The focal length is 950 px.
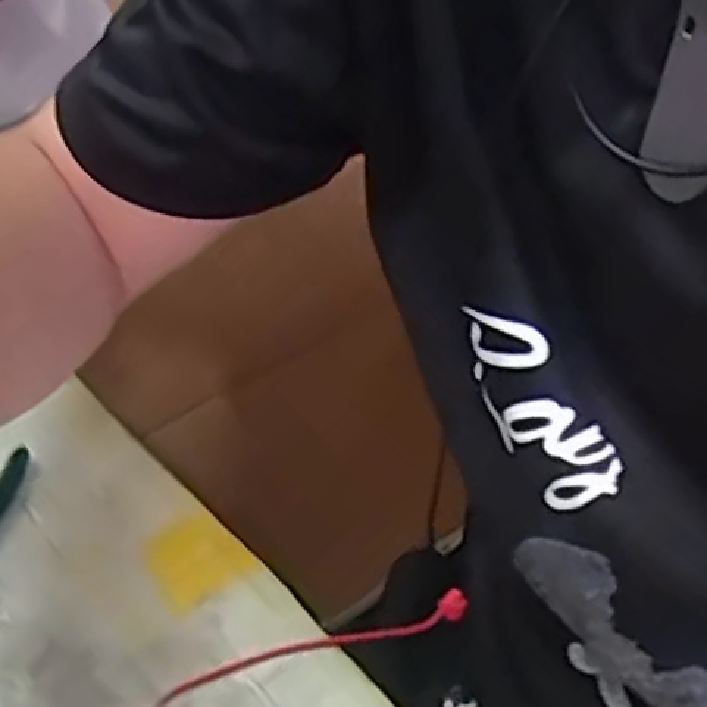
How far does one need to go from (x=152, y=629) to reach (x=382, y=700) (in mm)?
79

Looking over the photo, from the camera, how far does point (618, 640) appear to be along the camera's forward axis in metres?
0.258

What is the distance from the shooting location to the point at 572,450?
245mm

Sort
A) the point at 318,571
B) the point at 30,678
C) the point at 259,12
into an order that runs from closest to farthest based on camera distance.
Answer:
the point at 259,12
the point at 30,678
the point at 318,571

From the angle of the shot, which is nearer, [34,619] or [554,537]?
[554,537]

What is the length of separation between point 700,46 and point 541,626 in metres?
0.215

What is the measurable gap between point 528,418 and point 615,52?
0.313ft

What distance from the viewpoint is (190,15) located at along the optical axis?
28.5cm

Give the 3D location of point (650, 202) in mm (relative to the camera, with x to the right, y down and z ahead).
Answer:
(60, -31, 192)

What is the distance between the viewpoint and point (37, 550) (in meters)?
0.355

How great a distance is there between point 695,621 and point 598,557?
26 millimetres

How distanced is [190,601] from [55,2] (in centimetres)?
72.0

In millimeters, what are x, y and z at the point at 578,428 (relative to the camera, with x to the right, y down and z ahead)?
(56, 18, 245)

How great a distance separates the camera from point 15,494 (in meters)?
0.370

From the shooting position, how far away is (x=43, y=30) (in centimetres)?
87.5

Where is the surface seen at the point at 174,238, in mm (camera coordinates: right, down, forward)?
(-69, -44, 359)

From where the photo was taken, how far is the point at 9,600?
340 millimetres

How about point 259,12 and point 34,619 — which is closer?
point 259,12

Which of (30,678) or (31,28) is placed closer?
(30,678)

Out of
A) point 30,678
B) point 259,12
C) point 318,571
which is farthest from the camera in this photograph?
point 318,571

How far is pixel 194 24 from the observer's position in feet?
0.933

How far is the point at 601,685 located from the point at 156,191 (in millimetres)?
212

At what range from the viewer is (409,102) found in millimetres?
261
